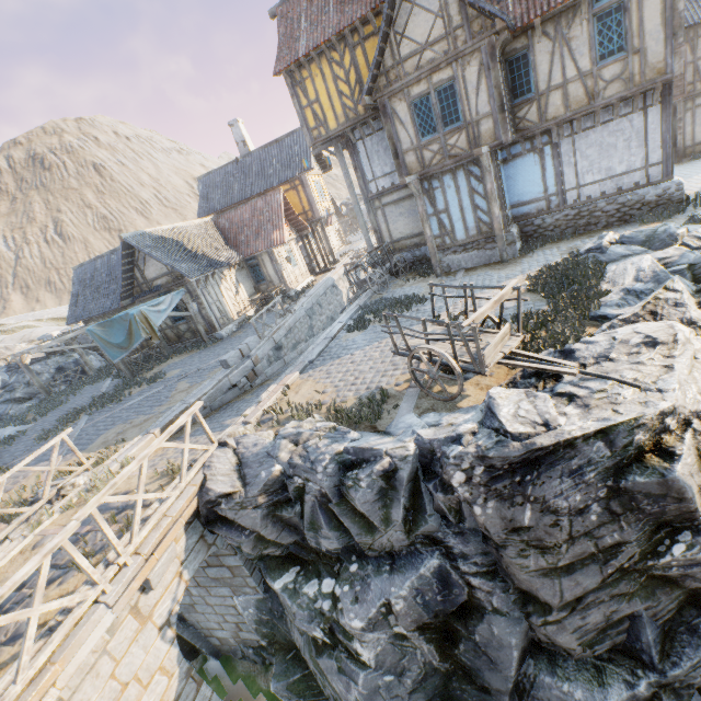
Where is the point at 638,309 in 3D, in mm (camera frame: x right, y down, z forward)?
(5377, -768, 6555)

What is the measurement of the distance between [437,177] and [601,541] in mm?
12737

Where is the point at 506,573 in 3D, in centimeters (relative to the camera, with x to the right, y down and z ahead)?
(248, 354, 557)

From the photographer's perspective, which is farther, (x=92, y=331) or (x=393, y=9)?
(x=92, y=331)

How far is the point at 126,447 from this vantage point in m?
9.97

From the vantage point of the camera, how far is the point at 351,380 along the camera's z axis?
29.4 ft

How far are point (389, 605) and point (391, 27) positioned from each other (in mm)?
16270

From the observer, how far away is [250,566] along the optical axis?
26.6ft

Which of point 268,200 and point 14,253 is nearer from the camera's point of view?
point 268,200

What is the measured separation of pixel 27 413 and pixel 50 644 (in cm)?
2007

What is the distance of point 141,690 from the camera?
5.42m

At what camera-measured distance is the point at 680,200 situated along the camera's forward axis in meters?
11.8

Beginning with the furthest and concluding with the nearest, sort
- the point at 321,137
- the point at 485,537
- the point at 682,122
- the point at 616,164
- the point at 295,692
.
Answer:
1. the point at 682,122
2. the point at 321,137
3. the point at 616,164
4. the point at 295,692
5. the point at 485,537

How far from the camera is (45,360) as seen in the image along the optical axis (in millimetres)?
23266

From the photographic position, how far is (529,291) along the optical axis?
32.7 ft

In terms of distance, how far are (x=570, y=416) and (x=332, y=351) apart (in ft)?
24.4

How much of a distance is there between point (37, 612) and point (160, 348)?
1677 cm

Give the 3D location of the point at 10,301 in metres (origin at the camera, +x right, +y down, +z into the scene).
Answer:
(-59.43, -8.52, 61.25)

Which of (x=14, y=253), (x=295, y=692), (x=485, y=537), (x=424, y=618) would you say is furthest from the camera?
(x=14, y=253)

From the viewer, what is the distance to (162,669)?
5.77m

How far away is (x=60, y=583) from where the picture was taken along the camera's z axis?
18.8 feet

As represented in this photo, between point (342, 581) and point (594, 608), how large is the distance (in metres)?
4.05

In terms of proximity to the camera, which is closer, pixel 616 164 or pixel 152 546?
pixel 152 546
